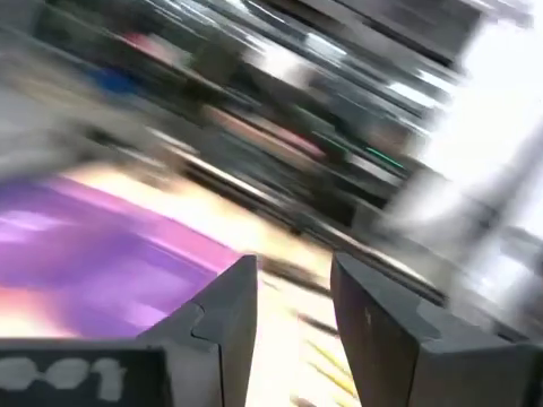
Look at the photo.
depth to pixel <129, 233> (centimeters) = 45.5
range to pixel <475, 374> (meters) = 0.048
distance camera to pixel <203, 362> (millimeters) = 42
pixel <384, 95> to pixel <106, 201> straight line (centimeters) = 283.0
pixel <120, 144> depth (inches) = 26.2
